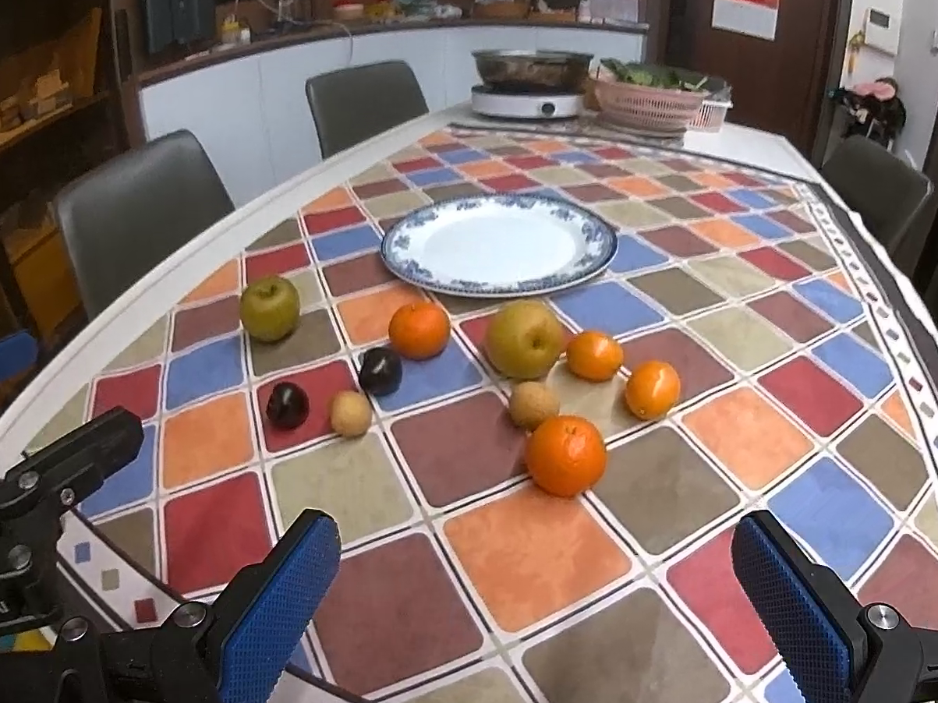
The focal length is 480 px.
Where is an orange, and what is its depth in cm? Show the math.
Location: (565, 451)
Opposite edges: (534, 480), (597, 430)
Apparent span = √((597 - 534)² + (480 - 430)²) = 80 px
Physical span ≈ 3.9 cm
Depth = focal length × physical span / apparent span = 480 × 3.9 / 80 = 23.4 cm
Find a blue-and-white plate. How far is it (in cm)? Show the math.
Location: (509, 243)
Opposite edges: (382, 245), (616, 245)
Apparent span = 616 - 382 = 234 px
Physical span ≈ 21.4 cm
Depth = focal length × physical span / apparent span = 480 × 21.4 / 234 = 43.9 cm
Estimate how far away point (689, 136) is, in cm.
90.5
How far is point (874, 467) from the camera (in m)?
0.25
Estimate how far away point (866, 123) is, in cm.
151.6
